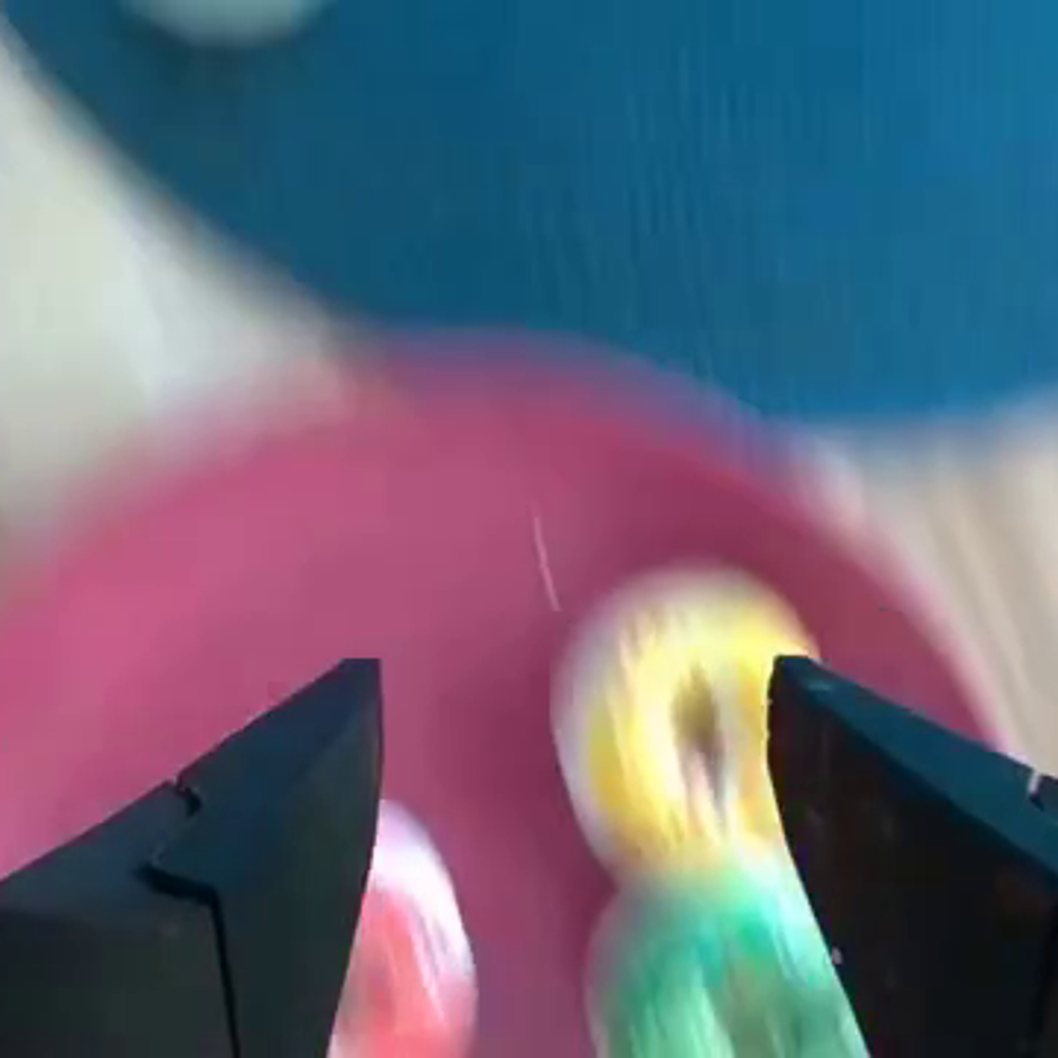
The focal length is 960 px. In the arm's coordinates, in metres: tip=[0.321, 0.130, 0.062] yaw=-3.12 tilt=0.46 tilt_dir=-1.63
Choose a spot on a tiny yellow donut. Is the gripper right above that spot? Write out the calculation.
Tiny yellow donut: pixel (683, 721)
Going straight down, the gripper lands at: (530, 671)
Offset right in the picture ~ 0.024 m
Offset up in the picture ~ -0.008 m
Picture right, in the arm's axes = (cos(yaw), sin(yaw)) = (cos(-3.12), sin(-3.12)) = (-1.000, -0.022)
Picture up, in the arm's axes = (-sin(yaw), cos(yaw)) = (0.022, -1.000)
Move = offset right * picture right + offset up * picture up = 0.024 * (-1.000, -0.022) + (-0.008) * (0.022, -1.000) = (-0.024, 0.007) m
Goal = tip + move = (0.321, 0.130) + (-0.024, 0.007) = (0.297, 0.137) m
Length of the move = sqrt((-0.024)**2 + 0.007**2) = 0.025 m
Lined up (within 0.02 m)? 0.025 >= 0.02, so no
